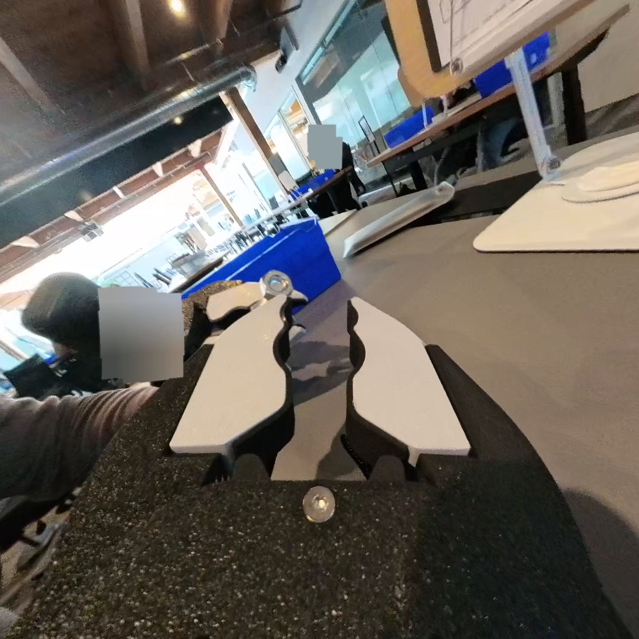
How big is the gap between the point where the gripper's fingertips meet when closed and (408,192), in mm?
2592

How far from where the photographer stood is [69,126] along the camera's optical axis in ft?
11.569

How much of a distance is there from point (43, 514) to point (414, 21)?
196.1cm

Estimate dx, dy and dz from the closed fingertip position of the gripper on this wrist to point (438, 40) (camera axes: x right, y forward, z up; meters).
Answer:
(0.119, 0.124, 0.269)

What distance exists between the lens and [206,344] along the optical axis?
9.3 cm

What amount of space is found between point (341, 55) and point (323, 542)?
5856 mm

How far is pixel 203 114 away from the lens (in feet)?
15.110

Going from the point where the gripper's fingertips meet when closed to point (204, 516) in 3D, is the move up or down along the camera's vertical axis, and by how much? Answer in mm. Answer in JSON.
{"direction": "down", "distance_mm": 44}

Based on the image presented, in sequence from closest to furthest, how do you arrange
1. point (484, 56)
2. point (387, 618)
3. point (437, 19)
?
1. point (387, 618)
2. point (484, 56)
3. point (437, 19)

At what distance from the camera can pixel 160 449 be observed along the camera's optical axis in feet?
0.201

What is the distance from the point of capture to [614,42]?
2.265 m

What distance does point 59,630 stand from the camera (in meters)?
0.036

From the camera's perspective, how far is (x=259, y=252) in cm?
56.7

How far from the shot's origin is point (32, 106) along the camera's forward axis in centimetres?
320.2

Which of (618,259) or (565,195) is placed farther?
(565,195)

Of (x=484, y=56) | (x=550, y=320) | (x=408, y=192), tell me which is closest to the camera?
(x=550, y=320)

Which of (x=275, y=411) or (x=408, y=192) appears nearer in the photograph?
(x=275, y=411)

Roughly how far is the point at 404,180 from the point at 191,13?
3787mm

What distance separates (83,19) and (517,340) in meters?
5.015

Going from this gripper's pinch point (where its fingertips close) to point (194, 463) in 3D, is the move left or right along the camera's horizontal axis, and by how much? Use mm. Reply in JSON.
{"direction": "left", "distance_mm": 27}

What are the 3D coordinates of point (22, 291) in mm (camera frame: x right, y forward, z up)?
(-5299, 4782, 496)

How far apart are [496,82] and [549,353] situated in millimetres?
1842

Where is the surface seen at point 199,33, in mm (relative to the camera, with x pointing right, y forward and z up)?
(-1800, 4034, 4304)

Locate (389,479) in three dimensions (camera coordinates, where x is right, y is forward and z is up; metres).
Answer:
(0.015, 0.055, -0.033)

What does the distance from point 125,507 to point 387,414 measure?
0.059 m

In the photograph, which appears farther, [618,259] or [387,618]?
[618,259]

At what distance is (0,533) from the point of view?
3.458 feet
